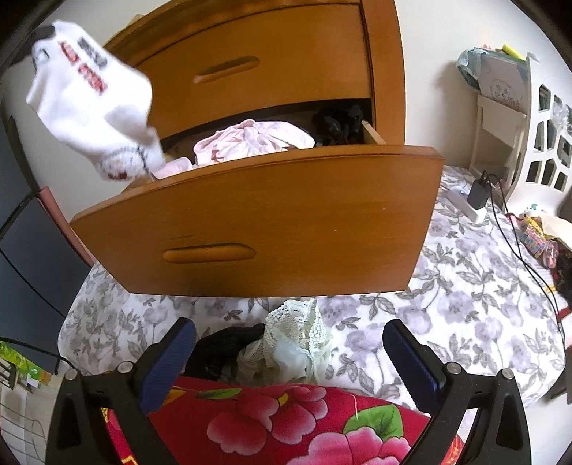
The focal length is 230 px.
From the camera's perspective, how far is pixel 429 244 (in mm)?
393

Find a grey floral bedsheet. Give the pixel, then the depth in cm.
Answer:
(466,296), 29.1 cm

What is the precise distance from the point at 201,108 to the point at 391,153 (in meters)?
0.293

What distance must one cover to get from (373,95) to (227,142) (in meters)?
0.209

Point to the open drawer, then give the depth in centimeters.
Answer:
(269,219), 16.4 centimeters

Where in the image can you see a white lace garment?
[294, 339]

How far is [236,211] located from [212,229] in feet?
0.100

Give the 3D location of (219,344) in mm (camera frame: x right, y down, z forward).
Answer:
(-87, 142, 253)

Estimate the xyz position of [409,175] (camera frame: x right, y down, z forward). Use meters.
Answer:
(0.079, -0.038, 0.127)

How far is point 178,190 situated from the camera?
0.152 metres

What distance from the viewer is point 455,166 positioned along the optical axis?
0.604 metres

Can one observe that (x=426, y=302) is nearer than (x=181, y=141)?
Yes

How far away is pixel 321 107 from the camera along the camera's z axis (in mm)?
336

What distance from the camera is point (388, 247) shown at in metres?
0.170

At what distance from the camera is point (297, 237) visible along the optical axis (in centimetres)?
17.3

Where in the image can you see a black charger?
(479, 195)

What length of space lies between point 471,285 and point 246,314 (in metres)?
0.419

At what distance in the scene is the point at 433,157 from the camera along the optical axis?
0.115m

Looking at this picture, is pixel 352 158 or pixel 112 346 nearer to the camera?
pixel 352 158

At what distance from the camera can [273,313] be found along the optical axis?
28.6 centimetres

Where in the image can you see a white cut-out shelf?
[543,142]

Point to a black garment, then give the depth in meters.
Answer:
[338,122], 0.303 meters

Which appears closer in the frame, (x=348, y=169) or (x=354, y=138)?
(x=348, y=169)
